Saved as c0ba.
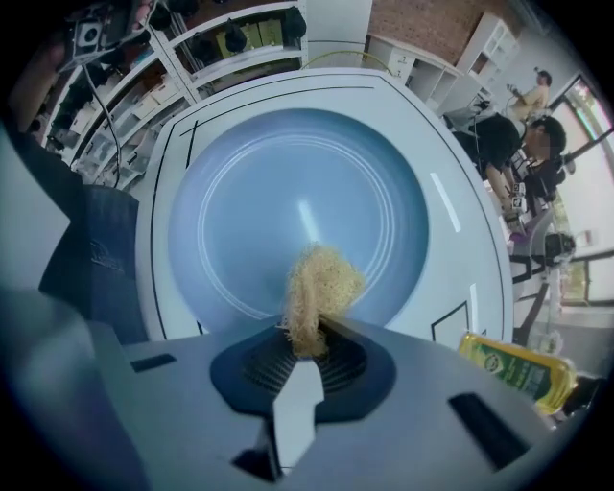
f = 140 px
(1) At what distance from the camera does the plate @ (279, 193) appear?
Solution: 0.149 metres
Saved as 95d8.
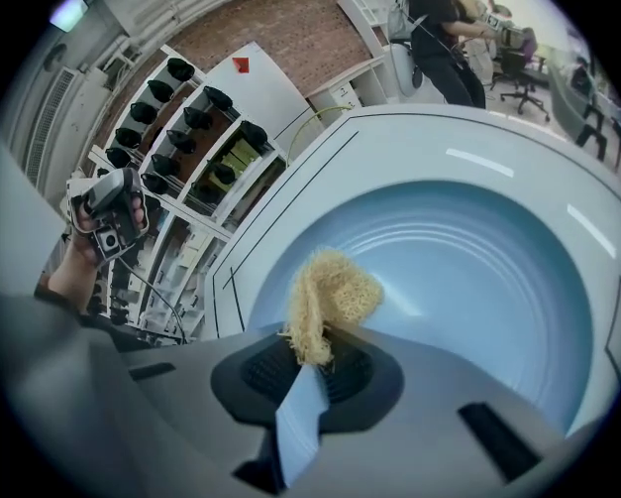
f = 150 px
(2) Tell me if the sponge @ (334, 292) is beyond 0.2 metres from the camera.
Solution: No
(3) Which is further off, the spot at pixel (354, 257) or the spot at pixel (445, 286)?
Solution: The spot at pixel (354, 257)
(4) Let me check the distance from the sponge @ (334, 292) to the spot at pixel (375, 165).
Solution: 0.167 metres
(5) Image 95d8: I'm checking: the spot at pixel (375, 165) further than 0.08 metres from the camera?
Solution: Yes
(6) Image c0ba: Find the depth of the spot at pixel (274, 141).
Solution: 0.154 metres
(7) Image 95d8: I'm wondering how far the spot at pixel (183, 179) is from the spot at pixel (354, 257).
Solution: 2.110 metres
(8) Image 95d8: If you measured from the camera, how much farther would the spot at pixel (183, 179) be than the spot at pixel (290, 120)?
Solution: 0.200 metres
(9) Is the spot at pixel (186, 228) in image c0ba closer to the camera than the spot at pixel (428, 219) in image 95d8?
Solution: No
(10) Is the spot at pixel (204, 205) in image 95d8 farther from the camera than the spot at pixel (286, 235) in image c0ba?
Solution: Yes
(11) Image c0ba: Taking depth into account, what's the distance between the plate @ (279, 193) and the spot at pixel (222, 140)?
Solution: 0.099 metres
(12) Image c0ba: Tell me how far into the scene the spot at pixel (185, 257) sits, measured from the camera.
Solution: 0.130 metres
